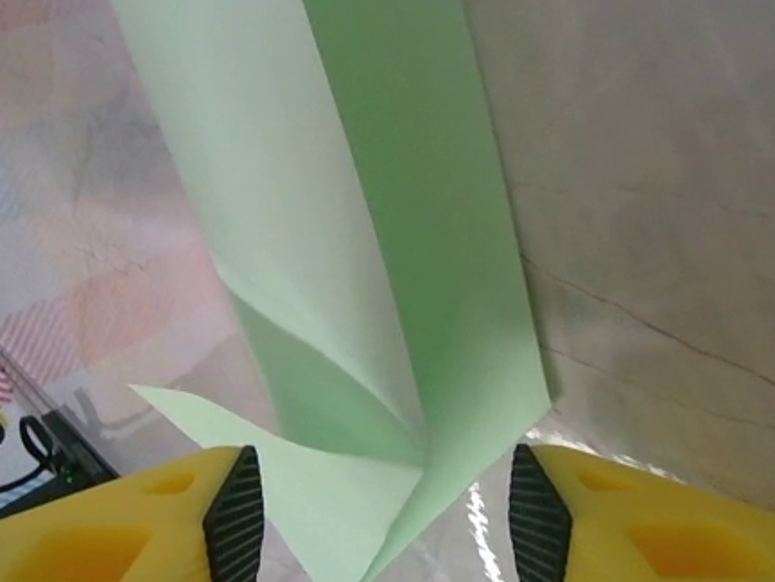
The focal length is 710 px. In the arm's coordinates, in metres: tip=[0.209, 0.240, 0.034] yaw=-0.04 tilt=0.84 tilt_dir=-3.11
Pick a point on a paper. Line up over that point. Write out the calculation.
Paper: pixel (415, 320)
Where the gripper would land: (435, 442)
Error right in the image ≈ -0.006 m
Error up in the image ≈ 0.018 m
Image right, in the arm's axes = (cos(yaw), sin(yaw)) = (cos(-0.04), sin(-0.04)) = (0.999, -0.040)
Image up, in the arm's axes = (-sin(yaw), cos(yaw)) = (0.040, 0.999)
Move = error right · image right + error up · image up = -0.006 · (0.999, -0.040) + 0.018 · (0.040, 0.999) = (-0.005, 0.018) m
New position = tip + move = (0.209, 0.240) + (-0.005, 0.018) = (0.204, 0.258) m
Distance to move = √((-0.005)² + 0.018²) = 0.019 m
Lined up to begin with (within 0.02 m)? 0.019 < 0.02, so yes
